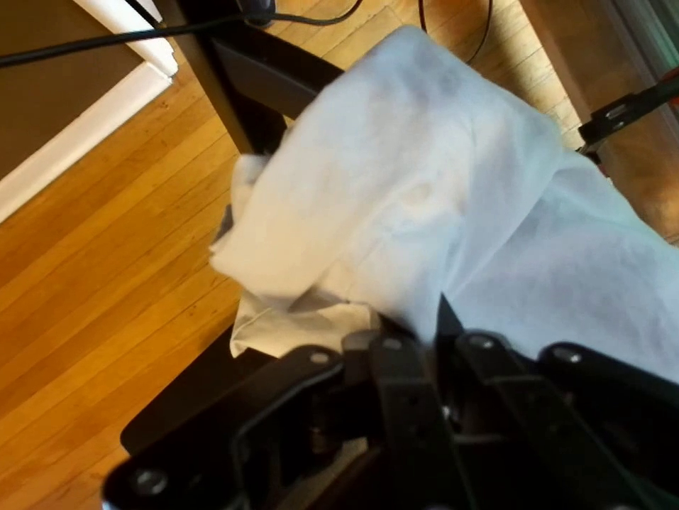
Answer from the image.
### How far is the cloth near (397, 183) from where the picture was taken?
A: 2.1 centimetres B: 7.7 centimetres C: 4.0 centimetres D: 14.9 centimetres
D

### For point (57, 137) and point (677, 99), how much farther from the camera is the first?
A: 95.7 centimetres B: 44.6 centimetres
A

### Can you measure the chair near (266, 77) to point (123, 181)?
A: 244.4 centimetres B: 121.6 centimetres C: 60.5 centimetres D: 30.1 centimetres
B

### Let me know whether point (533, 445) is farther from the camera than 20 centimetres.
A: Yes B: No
B

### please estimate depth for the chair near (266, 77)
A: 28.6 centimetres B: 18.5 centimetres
A

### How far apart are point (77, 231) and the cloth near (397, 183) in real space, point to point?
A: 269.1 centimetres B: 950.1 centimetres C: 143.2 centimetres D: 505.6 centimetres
C

